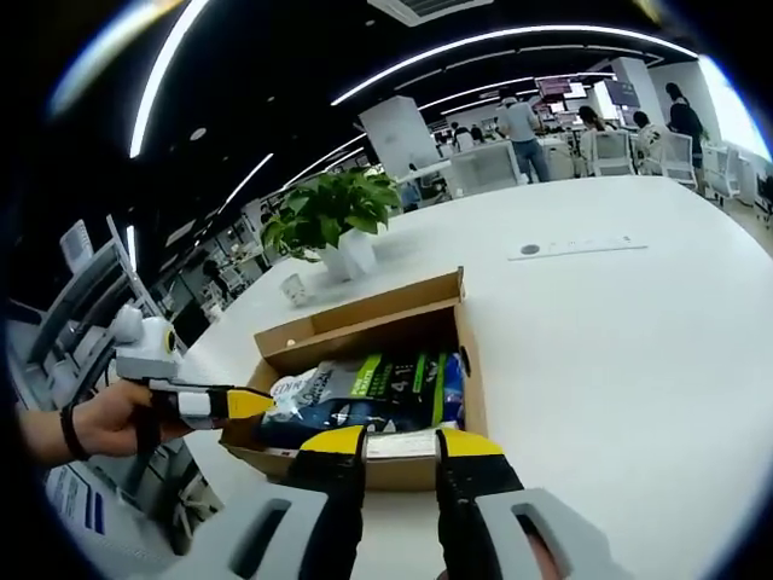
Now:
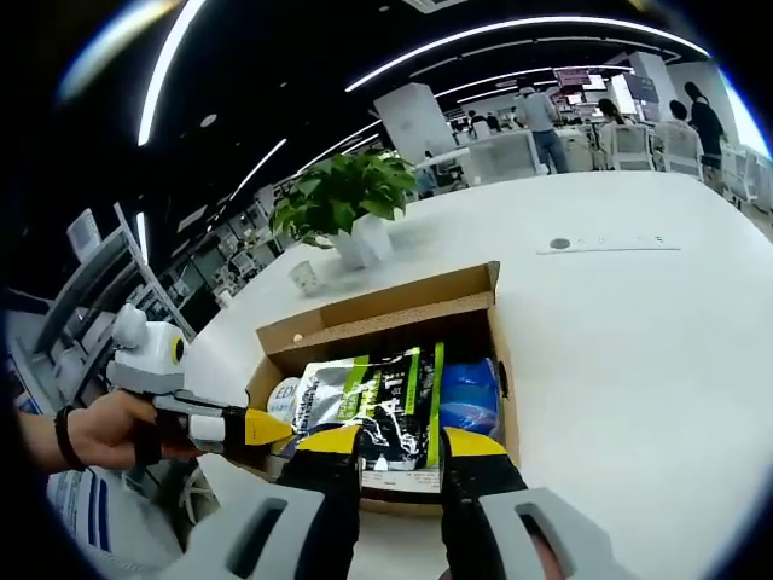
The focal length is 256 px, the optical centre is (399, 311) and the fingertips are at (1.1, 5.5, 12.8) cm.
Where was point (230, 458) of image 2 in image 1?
[228, 446]
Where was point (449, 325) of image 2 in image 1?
[421, 325]
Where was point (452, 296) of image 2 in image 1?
[427, 301]
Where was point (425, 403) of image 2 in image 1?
[406, 393]
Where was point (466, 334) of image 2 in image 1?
[436, 331]
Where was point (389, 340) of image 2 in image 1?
[371, 340]
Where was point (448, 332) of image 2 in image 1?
[421, 330]
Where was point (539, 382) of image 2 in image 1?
[505, 376]
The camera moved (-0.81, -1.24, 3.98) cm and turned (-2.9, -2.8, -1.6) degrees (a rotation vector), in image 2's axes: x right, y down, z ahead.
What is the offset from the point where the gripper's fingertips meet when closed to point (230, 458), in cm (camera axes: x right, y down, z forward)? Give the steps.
Match in image 1: (228, 446)
Lens distortion: too large to triangulate
Depth: about 18.2 cm
Right of the camera: about -16.9 cm
Down from the camera: about 14.7 cm
From the fingertips = (right, down, depth) - fingertips = (-16.9, 14.7, 18.2) - (1.1, 5.5, 12.8) = (-18.0, 9.2, 5.4) cm
Would the fingertips close on that exact spot? no
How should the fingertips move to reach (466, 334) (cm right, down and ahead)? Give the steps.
Match in image 1: (436, 331)
Lens distortion: small
Corrected for the turn = (436, 331) rotated by (2.9, 2.8, 1.6) degrees = (448, 319)
Disparity in x = 448 - 466 = -18 px
Pixels from centre = 448 - 399 = 49 px
Depth = (focal length * move right - pixels from centre * move ahead) / disparity = (256 * (-0.81) - 49 * 3.98) / (-18) = (-207.36 - 195.02) / (-18) = -402.38 / (-18) = 22.4 cm
Right of the camera: about 6.0 cm
Down from the camera: about 2.0 cm
From the fingertips = (right, down, depth) - fingertips = (6.0, 2.0, 22.4) - (1.1, 5.5, 12.8) = (4.9, -3.5, 9.6) cm
Would the fingertips close on that exact spot? no
